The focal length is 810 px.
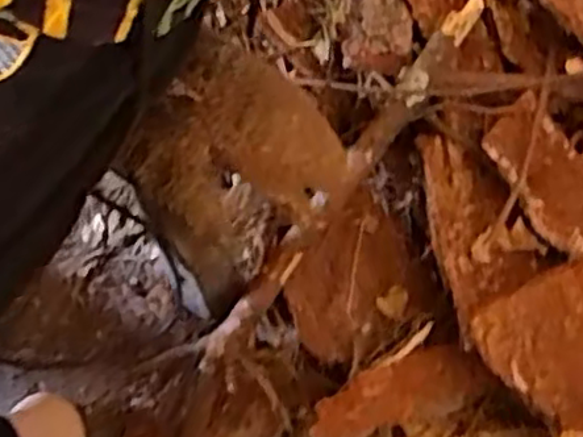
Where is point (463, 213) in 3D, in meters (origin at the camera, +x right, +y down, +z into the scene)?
(0.131, -0.004, 0.610)

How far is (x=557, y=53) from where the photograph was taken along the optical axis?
0.609 meters

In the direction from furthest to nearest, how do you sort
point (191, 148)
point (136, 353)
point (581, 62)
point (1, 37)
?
point (136, 353) → point (581, 62) → point (191, 148) → point (1, 37)

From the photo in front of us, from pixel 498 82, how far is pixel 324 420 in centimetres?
28.4

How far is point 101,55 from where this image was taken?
0.320 metres

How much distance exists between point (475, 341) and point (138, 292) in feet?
0.971

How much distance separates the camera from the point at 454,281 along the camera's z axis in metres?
0.593

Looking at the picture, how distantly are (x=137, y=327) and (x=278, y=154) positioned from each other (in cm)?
32.0

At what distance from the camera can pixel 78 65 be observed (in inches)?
12.36

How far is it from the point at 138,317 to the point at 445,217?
278 millimetres

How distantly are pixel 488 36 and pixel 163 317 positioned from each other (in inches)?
14.07

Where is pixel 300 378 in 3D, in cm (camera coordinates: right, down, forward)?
(0.8, 12.6, 64.7)

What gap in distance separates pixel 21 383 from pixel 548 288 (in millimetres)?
455

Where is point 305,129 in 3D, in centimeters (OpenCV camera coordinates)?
(0.8, -4.9, 44.6)

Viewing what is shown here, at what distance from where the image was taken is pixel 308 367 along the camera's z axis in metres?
0.643

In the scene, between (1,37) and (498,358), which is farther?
(498,358)

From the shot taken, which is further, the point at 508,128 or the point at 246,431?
the point at 246,431

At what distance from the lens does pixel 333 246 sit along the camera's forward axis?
64.4cm

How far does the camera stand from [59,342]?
72.2cm

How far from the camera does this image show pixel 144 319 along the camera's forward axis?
700 millimetres

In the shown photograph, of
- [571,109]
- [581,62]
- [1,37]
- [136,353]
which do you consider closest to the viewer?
[1,37]

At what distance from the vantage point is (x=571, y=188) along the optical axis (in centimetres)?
58.1

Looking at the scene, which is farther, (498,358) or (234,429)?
(234,429)
